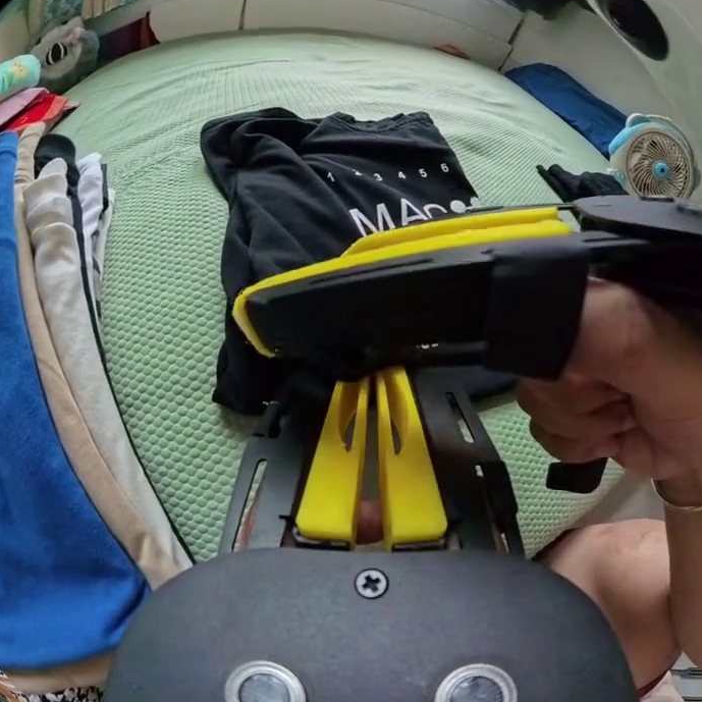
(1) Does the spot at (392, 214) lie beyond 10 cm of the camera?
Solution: Yes.
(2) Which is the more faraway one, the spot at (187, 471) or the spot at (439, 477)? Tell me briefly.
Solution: The spot at (187, 471).
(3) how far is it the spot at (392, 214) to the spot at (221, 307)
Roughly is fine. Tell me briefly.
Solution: roughly 16 cm
